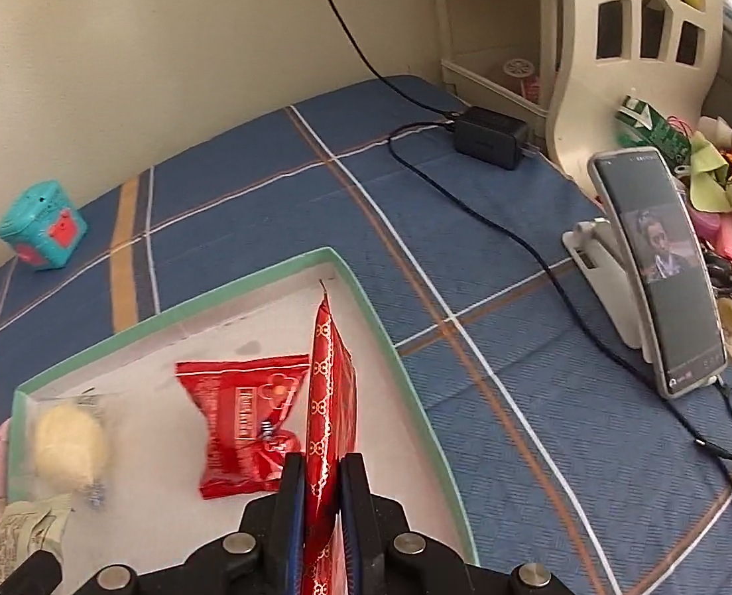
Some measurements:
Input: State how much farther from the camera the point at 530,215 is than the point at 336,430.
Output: 20.7 cm
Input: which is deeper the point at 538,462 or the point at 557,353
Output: The point at 557,353
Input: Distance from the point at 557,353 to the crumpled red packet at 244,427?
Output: 19.6 cm
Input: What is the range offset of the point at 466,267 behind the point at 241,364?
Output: 8.2 cm
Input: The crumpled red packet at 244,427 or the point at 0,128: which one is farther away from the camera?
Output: The point at 0,128
